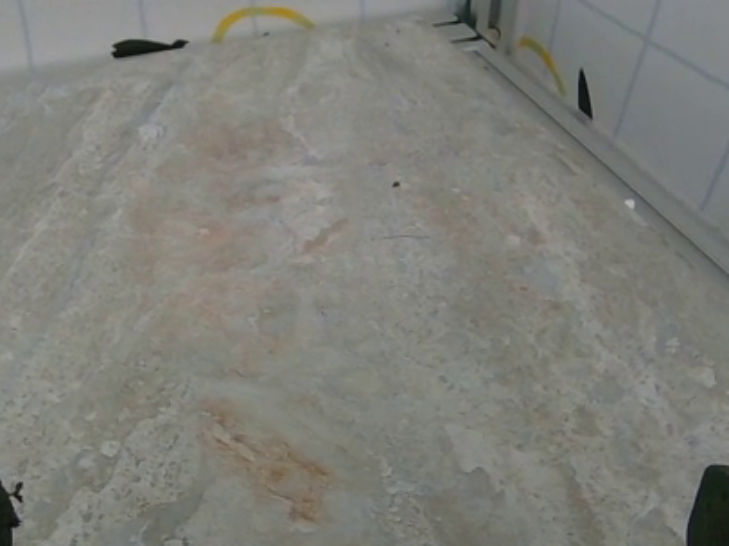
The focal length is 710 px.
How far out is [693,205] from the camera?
0.388 metres

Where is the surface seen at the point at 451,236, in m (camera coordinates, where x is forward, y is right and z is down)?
(0.293, 0.036, -0.015)

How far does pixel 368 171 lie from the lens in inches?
12.90

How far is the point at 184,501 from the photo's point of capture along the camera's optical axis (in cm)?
20.2

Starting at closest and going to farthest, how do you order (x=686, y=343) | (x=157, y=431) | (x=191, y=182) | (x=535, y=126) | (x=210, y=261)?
(x=157, y=431) → (x=686, y=343) → (x=210, y=261) → (x=191, y=182) → (x=535, y=126)

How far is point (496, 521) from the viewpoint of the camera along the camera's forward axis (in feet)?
0.656

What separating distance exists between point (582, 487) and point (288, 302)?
0.390ft

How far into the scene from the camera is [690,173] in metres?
0.386

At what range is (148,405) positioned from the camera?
227 millimetres

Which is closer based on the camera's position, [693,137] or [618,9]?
[693,137]

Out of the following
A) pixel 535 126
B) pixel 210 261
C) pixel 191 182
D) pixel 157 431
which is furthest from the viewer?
pixel 535 126

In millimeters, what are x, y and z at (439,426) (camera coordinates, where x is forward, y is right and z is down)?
(223, 23, 48)

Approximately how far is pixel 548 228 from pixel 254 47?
0.229 m

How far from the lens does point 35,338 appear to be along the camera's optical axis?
0.811ft

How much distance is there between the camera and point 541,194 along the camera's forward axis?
31.5 cm

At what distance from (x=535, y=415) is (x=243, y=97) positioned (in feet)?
0.788

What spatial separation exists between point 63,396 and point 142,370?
0.026 metres

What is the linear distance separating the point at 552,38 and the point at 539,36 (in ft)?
0.051

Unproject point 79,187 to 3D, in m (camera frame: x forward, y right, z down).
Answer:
(0.316, -0.131, -0.039)

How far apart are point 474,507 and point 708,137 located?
10.21 inches

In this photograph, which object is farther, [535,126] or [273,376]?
[535,126]

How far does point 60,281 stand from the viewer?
0.886 feet

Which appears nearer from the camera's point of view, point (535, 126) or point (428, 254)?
point (428, 254)
